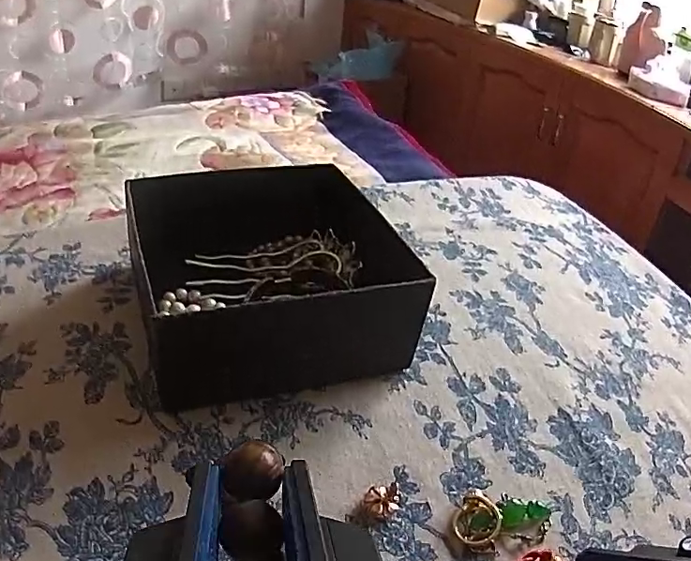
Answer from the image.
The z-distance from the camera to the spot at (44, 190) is 0.978 meters.
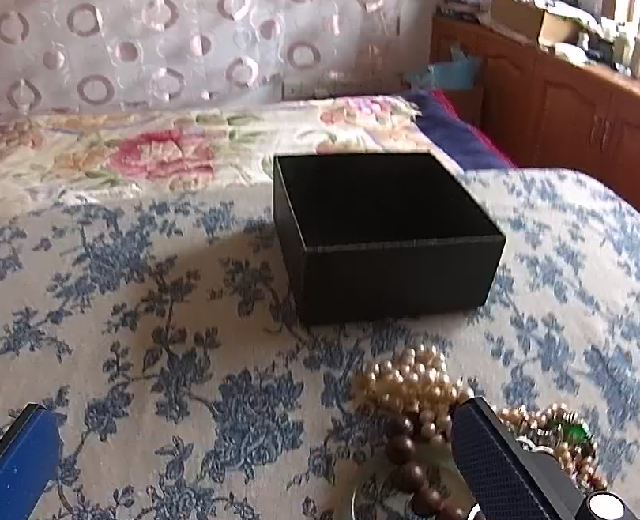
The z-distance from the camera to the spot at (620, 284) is 0.351 meters.
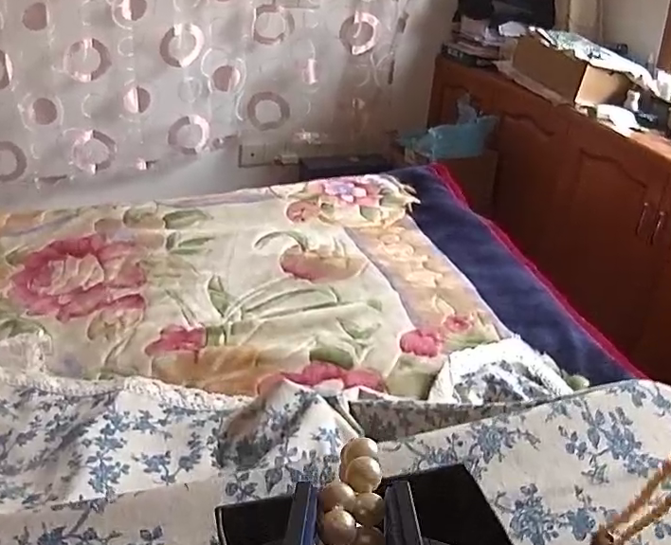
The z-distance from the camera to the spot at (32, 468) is 0.571 meters.
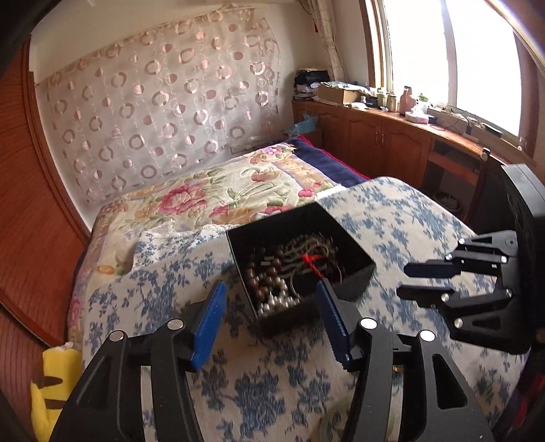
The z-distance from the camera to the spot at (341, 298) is 0.201 meters.
